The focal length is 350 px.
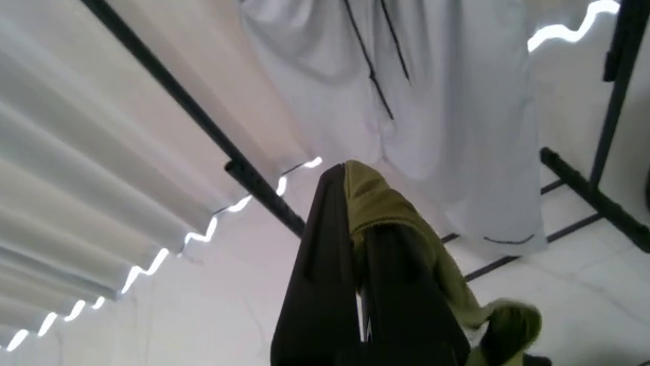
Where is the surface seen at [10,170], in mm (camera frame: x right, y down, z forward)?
(-1064, -44, 1126)

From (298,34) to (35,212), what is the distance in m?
1.32

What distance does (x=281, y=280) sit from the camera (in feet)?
4.26

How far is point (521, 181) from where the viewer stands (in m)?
0.55

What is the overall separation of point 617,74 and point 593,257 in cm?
50.0

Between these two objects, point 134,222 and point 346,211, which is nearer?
point 346,211

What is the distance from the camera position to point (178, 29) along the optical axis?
3.352 feet

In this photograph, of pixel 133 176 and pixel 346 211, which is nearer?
pixel 346 211

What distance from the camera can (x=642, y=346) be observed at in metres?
0.79

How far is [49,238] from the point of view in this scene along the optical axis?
134.0 cm

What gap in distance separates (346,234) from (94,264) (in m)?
1.80

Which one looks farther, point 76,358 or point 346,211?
point 76,358

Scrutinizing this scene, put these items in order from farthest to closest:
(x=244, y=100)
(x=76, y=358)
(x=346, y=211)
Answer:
(x=76, y=358)
(x=244, y=100)
(x=346, y=211)

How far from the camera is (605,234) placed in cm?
94.0

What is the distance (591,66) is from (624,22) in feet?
2.71

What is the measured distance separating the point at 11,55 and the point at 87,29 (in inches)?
8.81

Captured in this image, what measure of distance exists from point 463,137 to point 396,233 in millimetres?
474

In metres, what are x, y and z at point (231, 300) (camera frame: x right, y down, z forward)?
(-0.368, 0.465, 1.340)

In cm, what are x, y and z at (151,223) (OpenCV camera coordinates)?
(-76.0, 17.7, 147.7)

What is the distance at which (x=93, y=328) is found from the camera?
5.104 ft

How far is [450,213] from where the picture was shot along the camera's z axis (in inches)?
32.33

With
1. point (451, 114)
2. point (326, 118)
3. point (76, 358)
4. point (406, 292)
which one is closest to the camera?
point (406, 292)

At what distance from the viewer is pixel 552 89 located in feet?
4.26
